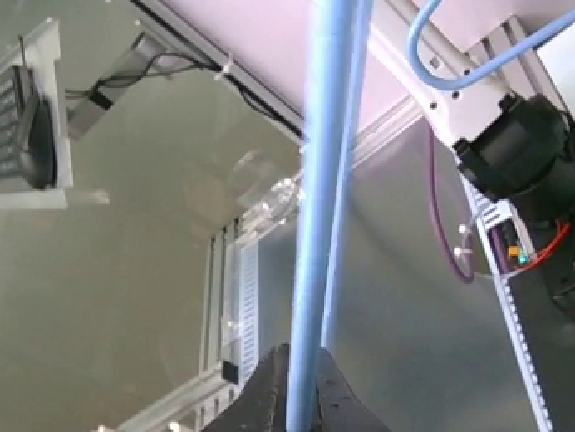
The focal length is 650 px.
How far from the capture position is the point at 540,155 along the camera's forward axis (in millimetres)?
528

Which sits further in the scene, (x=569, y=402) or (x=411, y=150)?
(x=411, y=150)

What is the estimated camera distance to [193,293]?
3.834 ft

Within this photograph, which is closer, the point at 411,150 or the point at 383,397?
the point at 383,397

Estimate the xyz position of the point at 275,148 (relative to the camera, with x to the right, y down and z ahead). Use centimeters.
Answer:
(-1.7, -9.5, 94.9)

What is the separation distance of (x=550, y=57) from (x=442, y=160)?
0.164 m

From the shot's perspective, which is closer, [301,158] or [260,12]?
[260,12]

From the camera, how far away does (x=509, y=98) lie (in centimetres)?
52.1

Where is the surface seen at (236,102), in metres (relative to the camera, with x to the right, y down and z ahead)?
(-0.067, -0.150, 0.892)

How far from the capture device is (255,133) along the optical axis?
93.4 cm

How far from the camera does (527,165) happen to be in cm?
53.3

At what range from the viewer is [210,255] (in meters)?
1.106

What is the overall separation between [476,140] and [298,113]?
41.5cm

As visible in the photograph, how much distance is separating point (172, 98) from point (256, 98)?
113mm

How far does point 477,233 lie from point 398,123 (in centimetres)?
26.7

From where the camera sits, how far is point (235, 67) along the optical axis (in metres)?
0.851

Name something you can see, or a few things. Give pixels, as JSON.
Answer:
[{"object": "thin light blue wire hanger", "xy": [331, 97]}]

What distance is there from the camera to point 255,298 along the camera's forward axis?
92.7cm
